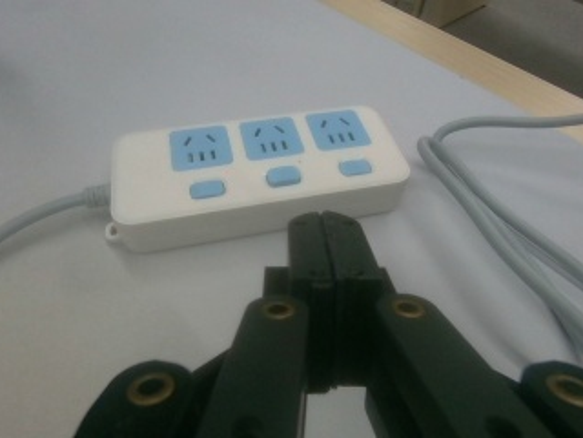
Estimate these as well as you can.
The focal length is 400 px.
Which one is less deep in the scene, the spot at pixel (388, 166) or the spot at pixel (385, 83)? spot at pixel (388, 166)
From where this photo was taken, how far away is the spot at pixel (37, 26)? (in millimeters) 355
dist the spot at pixel (569, 296) to the spot at pixel (217, 165)? (in millimeters) 208
What's the camera's distance to the spot at pixel (569, 296)? (in millimeters) 219
What's the depth to the spot at pixel (39, 33)? (in millimeters) 348
How far does the spot at pixel (217, 165) lie from the point of view of this shot? (in millimeters) 222
Compute the depth of the spot at pixel (192, 92) in camera coordinates. (in millimeters) 309
Could you tell me how far apart the spot at pixel (39, 33) and the spot at pixel (192, 92) really are? (in millimeters) 168
